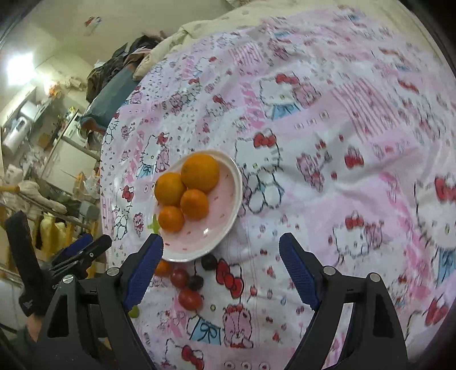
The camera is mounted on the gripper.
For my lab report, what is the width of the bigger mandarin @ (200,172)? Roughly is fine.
approx. 6 cm

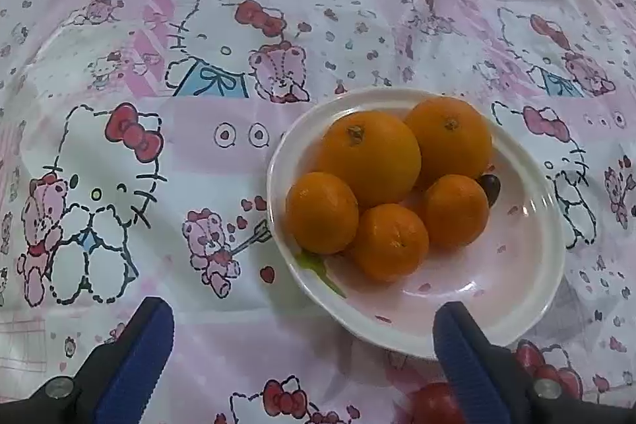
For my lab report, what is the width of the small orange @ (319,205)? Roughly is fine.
approx. 4 cm

